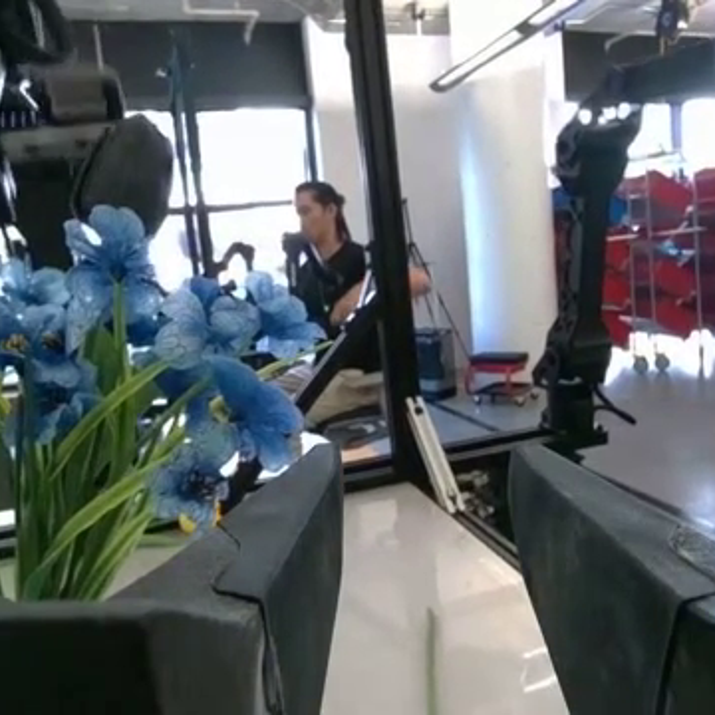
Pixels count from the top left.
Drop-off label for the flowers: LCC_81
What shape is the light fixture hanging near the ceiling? It is long, straight and narrow.
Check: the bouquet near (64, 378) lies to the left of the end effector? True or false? true
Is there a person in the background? Yes, a person is sitting in the background.
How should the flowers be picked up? Gently, by the stems
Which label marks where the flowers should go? LCC_81
